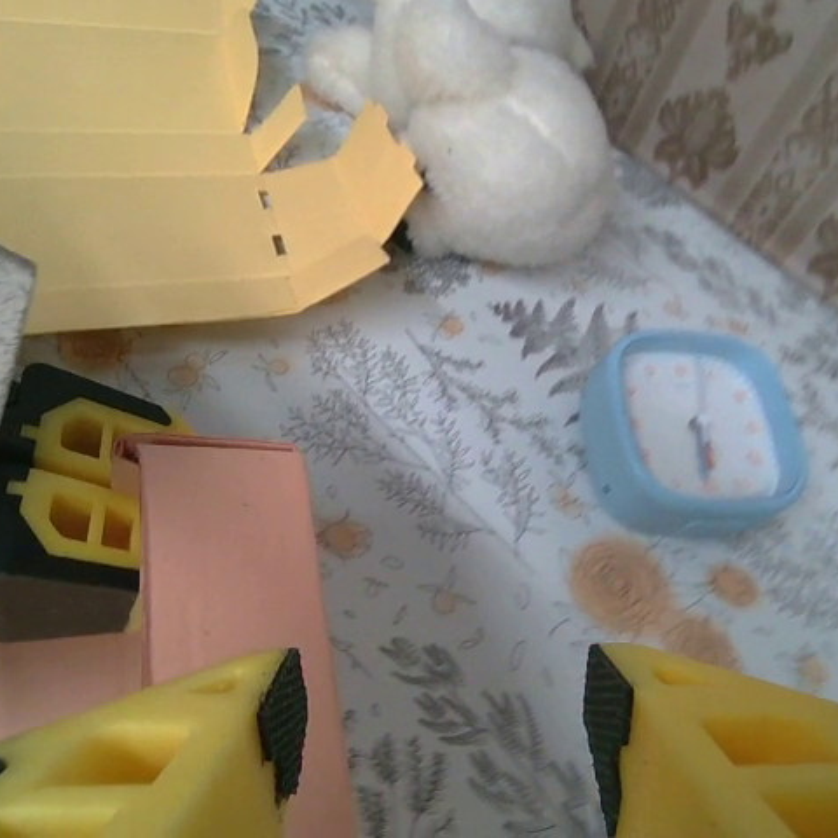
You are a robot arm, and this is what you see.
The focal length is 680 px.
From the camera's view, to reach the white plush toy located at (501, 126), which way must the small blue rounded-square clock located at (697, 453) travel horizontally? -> left
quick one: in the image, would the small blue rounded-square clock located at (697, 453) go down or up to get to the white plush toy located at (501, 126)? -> up
